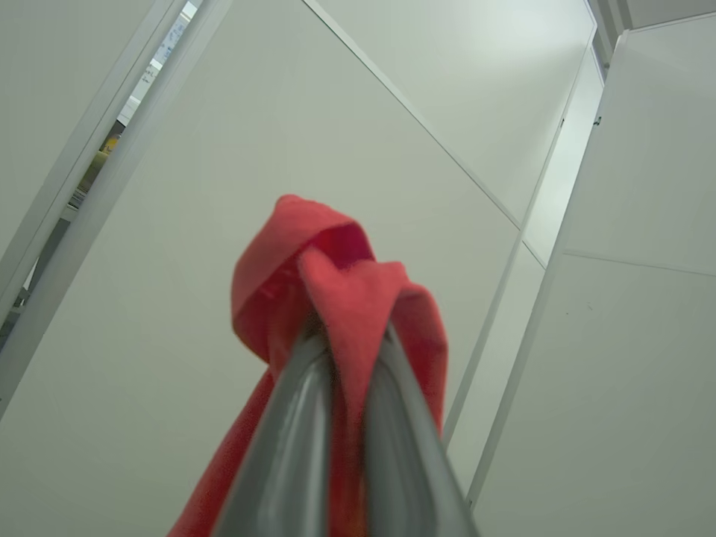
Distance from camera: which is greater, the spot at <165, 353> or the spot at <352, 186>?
spot at <352, 186>
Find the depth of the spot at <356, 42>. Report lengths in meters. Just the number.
0.69
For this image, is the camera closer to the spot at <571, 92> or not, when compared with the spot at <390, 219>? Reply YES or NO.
NO
